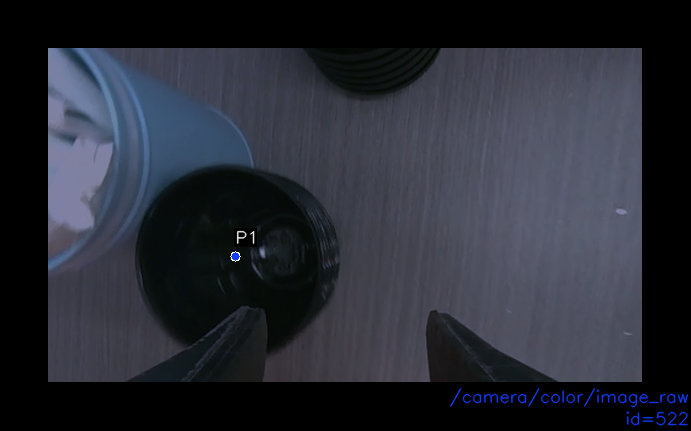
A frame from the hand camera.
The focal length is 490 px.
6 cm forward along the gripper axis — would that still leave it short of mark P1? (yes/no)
yes

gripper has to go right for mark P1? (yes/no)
no

